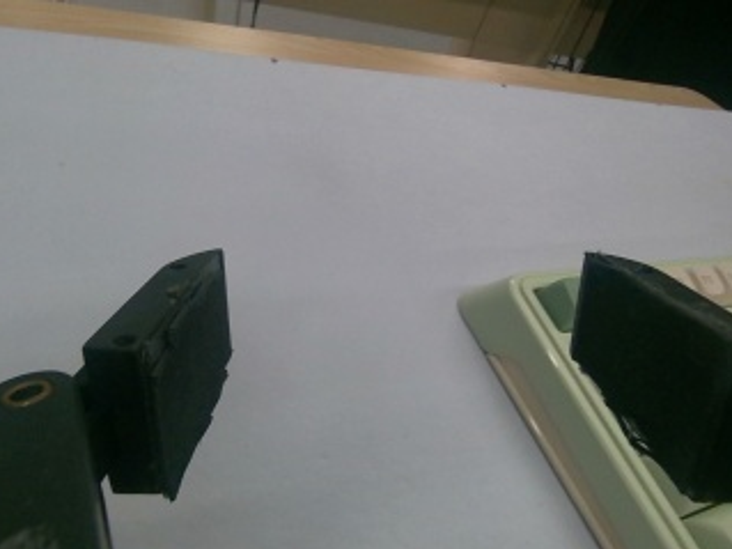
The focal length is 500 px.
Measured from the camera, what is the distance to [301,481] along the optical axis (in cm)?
14.3

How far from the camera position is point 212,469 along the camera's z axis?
138 mm

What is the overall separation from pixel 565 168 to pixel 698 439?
300 mm

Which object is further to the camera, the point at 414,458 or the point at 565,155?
the point at 565,155

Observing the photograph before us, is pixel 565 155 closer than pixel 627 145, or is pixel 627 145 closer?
pixel 565 155

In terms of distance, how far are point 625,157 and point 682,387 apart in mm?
362

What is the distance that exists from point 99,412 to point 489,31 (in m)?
1.937

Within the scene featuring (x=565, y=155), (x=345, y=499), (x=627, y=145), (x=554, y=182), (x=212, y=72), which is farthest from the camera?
(x=627, y=145)

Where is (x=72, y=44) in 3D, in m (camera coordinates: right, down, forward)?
(-0.168, -0.131, 0.277)

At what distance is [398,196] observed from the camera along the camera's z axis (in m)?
0.263

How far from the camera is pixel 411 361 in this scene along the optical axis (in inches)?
7.41

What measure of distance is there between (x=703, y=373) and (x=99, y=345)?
0.084 meters

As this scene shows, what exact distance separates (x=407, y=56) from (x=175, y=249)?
1.157 feet

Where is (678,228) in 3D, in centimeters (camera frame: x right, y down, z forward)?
(20.3, -3.0, 32.8)

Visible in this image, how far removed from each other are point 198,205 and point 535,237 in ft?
0.573

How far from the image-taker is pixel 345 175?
0.861 ft

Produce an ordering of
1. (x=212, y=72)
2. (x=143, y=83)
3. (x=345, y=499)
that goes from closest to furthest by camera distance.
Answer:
(x=345, y=499)
(x=143, y=83)
(x=212, y=72)

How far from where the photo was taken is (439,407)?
17.7 cm

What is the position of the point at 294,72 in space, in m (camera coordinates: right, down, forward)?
(-0.048, -0.136, 0.333)

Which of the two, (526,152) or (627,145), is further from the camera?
(627,145)

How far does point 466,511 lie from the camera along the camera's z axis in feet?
0.498

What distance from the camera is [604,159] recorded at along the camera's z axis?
37.2 cm

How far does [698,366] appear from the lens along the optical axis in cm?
7.4
